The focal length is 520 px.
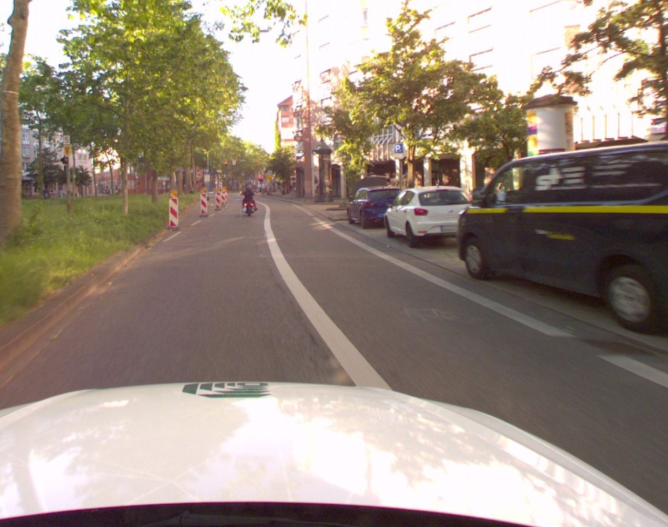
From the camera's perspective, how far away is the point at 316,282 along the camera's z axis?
28.1 ft

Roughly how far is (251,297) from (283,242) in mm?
6974

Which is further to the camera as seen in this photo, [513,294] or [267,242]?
[267,242]

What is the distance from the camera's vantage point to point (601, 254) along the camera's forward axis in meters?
6.58

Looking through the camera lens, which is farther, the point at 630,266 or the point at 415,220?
the point at 415,220

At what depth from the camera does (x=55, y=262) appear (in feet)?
24.7

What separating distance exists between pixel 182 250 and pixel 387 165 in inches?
1541

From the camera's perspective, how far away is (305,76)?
54.3m

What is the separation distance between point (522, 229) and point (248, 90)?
4581 cm

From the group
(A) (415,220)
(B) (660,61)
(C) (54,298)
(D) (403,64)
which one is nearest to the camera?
(C) (54,298)

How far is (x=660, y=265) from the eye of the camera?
5881 millimetres

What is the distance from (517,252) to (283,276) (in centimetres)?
347

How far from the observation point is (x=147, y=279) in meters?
8.30

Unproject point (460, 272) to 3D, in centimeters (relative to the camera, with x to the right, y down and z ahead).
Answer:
(205, 10, 996)

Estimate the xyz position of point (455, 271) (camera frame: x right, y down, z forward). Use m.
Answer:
(1.99, 0.10, 10.00)

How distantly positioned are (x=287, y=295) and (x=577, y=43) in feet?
43.0

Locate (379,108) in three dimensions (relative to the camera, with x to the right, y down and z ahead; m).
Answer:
(1.86, -6.73, 23.35)

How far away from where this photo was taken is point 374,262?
35.5 ft

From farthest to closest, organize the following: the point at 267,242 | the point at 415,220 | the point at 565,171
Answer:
the point at 267,242
the point at 415,220
the point at 565,171

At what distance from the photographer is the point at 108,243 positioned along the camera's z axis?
10.6 m

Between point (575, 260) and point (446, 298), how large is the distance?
156 cm

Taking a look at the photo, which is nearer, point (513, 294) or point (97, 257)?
point (513, 294)

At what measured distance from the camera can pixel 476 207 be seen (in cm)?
904
